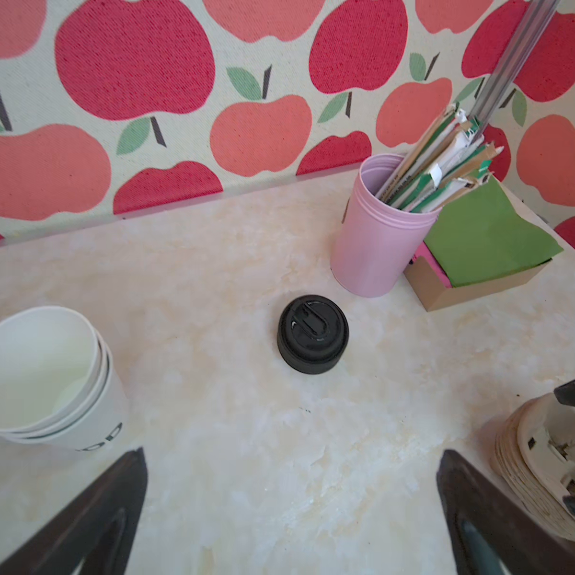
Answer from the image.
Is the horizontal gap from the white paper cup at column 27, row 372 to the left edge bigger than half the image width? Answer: No
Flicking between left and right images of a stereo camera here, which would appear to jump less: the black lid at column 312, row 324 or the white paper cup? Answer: The black lid
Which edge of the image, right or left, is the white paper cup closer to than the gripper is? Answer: Left
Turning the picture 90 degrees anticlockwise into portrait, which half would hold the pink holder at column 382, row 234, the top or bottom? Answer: Top
